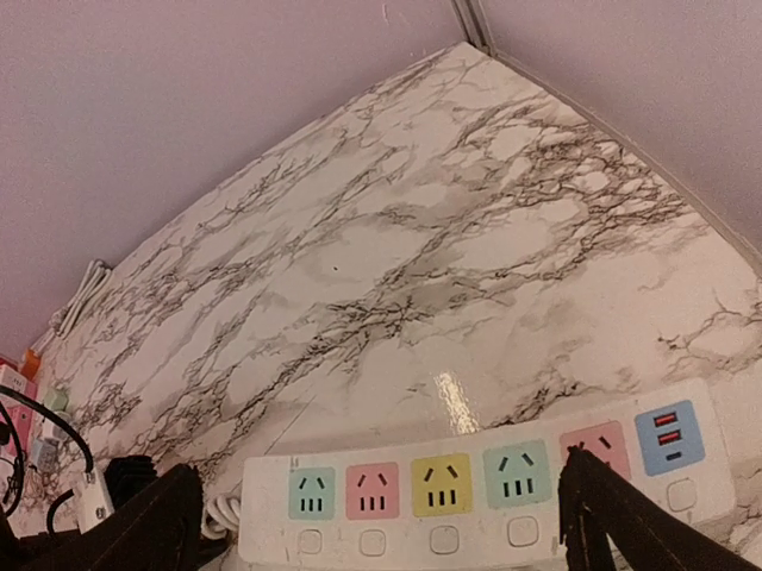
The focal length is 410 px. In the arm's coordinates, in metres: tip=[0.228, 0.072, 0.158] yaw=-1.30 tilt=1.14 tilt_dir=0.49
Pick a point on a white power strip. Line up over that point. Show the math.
White power strip: pixel (464, 502)
Going straight down, the gripper lands at: (480, 512)
Offset right in the picture ≈ -0.009 m
Offset up in the picture ≈ 0.007 m
Picture right, in the arm's axes = (cos(yaw), sin(yaw)) = (cos(-1.30), sin(-1.30)) = (0.267, -0.964)
Picture up, in the arm's axes = (-sin(yaw), cos(yaw)) = (0.964, 0.267)
Move = offset right · picture right + offset up · picture up = -0.009 · (0.267, -0.964) + 0.007 · (0.964, 0.267) = (0.004, 0.011) m
New position = tip + move = (0.228, 0.072) + (0.004, 0.011) = (0.232, 0.083) m
Distance to move = √(0.004² + 0.011²) = 0.012 m
Already lined up (within 0.02 m)? 0.012 < 0.02, so yes
